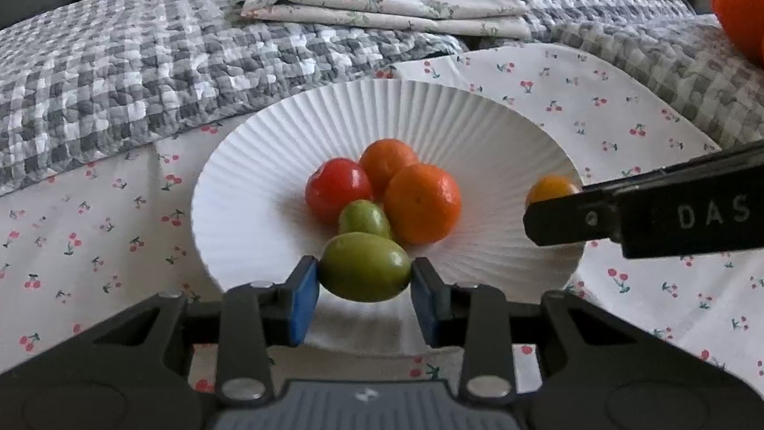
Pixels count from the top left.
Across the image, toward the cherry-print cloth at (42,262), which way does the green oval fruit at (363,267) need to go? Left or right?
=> Left.
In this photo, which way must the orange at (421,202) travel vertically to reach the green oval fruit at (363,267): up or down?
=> Down.
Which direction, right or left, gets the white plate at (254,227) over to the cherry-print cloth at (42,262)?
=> Left.
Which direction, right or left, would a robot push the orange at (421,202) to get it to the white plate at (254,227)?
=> Left.
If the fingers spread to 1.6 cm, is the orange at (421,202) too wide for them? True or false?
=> True.
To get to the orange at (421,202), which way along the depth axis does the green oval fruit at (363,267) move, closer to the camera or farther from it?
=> Farther.
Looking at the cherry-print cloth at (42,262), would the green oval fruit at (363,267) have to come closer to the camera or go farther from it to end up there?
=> Farther.
